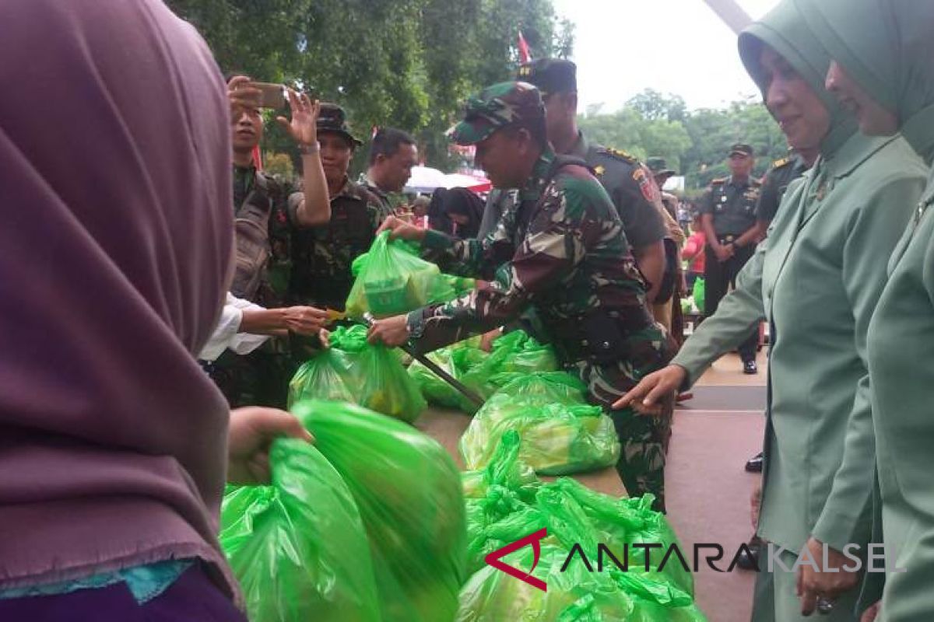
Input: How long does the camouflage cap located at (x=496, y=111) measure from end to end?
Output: 1.0 feet
